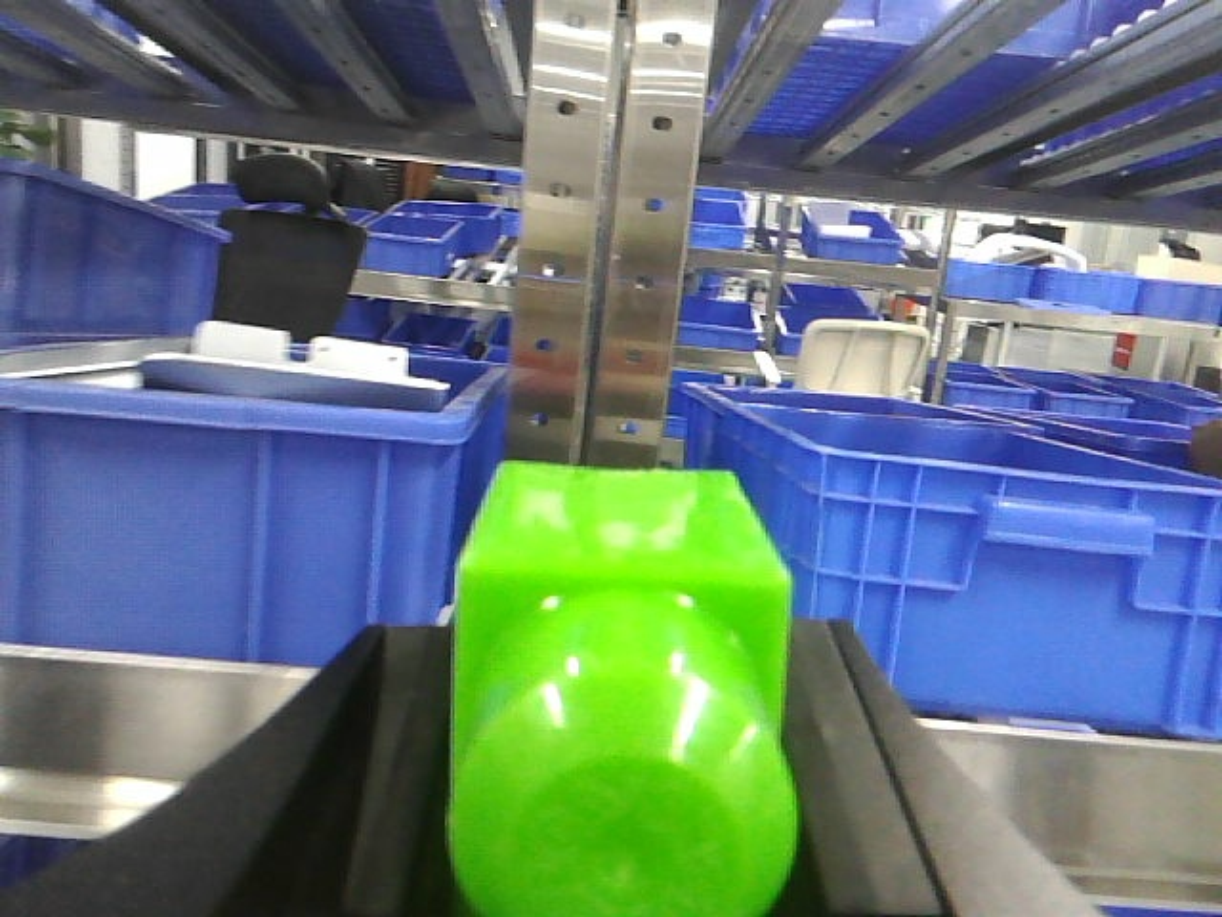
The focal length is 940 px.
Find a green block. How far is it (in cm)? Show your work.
Location: (623, 612)
Endpoints: (453, 689), (785, 689)
Span in pixels = 785 - 453 = 332 px
Physical span ~ 3.0 cm
Depth = focal length * physical span / span in pixels = 940 * 3.0 / 332 = 8.5 cm
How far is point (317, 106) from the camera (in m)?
1.233
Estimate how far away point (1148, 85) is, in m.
0.882
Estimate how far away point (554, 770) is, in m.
0.075
